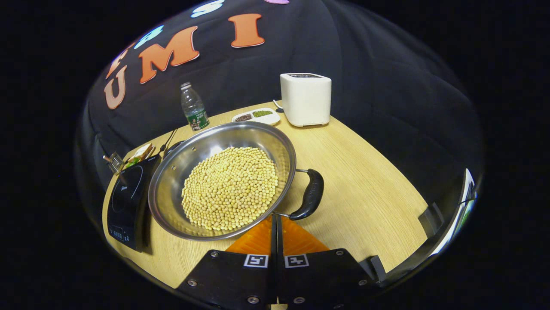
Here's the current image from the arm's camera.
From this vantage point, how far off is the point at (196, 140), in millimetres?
about 246 mm
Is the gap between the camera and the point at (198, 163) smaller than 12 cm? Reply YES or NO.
NO
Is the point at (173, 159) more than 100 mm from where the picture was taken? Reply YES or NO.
YES
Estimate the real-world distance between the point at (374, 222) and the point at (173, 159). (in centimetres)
about 40.3 cm
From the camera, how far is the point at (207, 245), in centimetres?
about 13.6 cm
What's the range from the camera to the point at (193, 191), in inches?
about 7.8 in
